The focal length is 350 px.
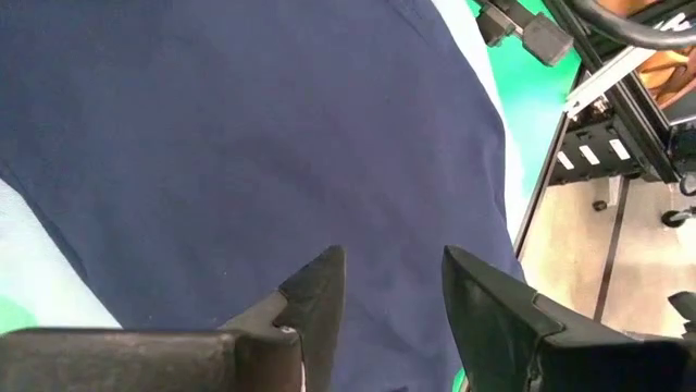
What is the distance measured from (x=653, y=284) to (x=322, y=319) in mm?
2962

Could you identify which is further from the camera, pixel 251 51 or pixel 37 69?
pixel 251 51

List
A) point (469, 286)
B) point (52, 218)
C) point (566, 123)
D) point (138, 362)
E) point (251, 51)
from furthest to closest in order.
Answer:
point (566, 123)
point (251, 51)
point (52, 218)
point (469, 286)
point (138, 362)

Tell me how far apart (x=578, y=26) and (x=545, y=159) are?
0.692ft

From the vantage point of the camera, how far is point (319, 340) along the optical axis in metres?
0.070

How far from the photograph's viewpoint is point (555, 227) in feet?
6.000

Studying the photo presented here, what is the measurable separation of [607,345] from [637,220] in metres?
2.890

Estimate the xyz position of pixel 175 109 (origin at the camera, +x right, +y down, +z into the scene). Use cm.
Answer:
(-10.7, -5.5, 21.2)

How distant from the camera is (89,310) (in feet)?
0.611

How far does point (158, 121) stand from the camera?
208 millimetres

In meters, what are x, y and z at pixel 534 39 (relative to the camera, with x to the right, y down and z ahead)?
(0.126, -0.110, 0.239)

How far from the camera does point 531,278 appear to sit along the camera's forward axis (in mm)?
1683

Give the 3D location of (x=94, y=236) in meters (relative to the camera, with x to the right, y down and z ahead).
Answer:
(-0.138, 0.020, 0.187)

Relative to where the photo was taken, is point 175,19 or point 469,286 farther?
point 175,19

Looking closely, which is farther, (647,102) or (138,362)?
(647,102)

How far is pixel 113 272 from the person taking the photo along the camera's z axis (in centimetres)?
18.8

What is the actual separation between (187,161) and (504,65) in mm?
360

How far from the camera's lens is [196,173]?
0.214 metres

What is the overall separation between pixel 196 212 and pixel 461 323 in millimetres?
175

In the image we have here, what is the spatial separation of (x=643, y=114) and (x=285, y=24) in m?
0.573

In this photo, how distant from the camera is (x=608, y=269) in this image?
2.031 meters

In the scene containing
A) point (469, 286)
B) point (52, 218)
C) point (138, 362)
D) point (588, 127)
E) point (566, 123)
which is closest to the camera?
point (138, 362)

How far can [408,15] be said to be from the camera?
0.287 meters
